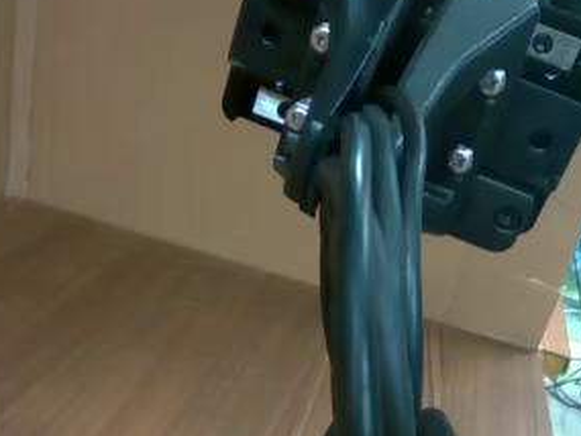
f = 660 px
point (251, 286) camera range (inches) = 36.2
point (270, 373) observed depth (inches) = 30.0
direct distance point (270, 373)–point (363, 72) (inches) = 26.4
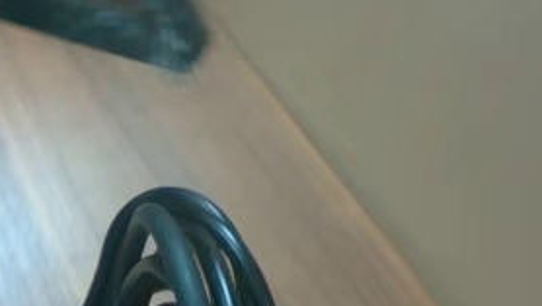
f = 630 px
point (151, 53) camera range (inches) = 7.5
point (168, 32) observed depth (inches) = 7.3
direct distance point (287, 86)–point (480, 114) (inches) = 11.2
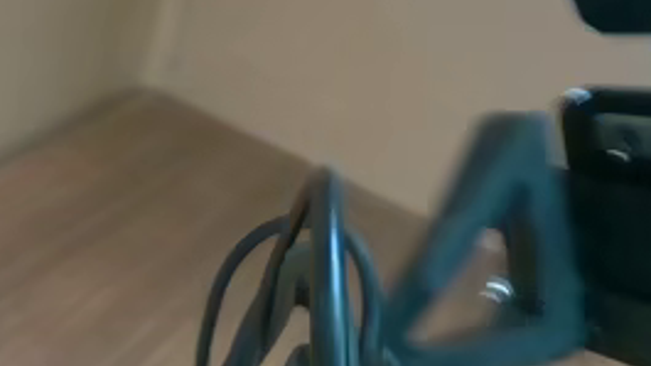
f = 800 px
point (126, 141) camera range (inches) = 34.6
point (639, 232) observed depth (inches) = 7.3
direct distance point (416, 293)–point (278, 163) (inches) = 30.2
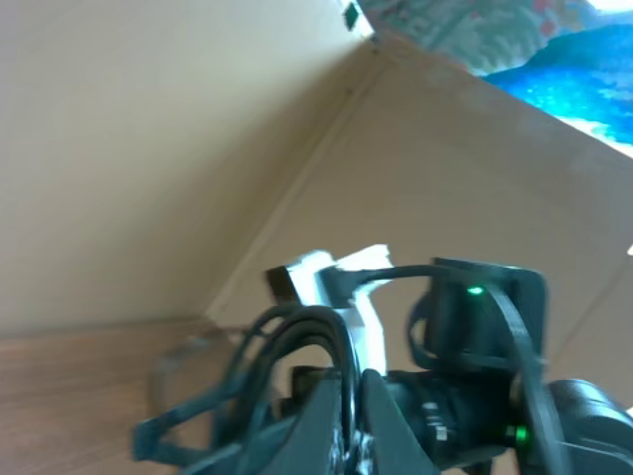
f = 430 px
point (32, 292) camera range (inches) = 26.7
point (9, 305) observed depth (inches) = 26.2
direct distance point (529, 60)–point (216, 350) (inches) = 92.8
